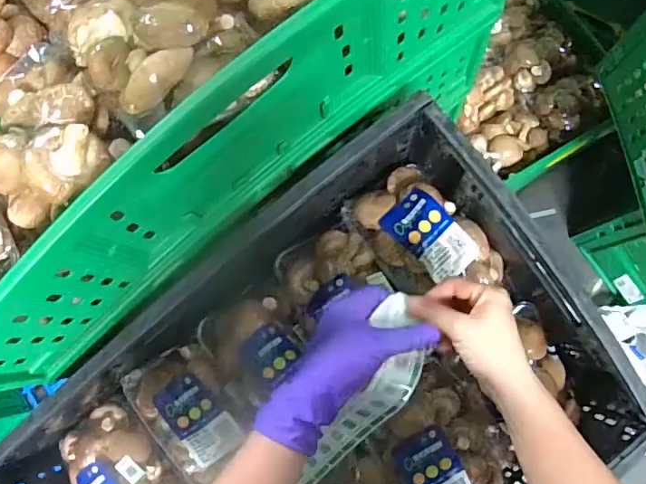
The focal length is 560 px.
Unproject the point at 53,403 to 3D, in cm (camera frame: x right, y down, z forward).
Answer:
(-25.4, 14.6, 46.6)

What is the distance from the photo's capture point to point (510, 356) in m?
0.406

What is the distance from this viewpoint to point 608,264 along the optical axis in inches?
39.98

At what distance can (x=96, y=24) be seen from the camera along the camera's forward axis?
358mm

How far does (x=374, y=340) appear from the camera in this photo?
1.381 ft

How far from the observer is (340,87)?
437 millimetres

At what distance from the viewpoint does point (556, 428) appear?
373mm

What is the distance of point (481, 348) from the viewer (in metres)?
0.414

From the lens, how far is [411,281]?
56.1 centimetres

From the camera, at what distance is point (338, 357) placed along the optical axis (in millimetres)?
408
